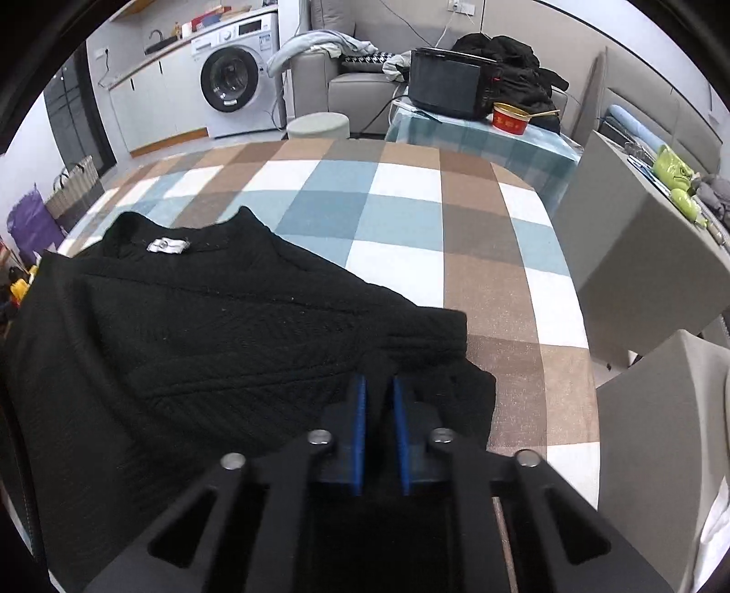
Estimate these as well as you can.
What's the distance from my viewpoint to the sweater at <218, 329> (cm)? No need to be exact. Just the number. 14
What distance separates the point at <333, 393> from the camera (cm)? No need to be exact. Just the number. 12
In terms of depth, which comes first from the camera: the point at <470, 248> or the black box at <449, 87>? point at <470, 248>
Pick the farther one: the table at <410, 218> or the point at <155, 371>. table at <410, 218>
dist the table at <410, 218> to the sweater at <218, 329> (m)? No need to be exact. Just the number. 0.16
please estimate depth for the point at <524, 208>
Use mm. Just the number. 228
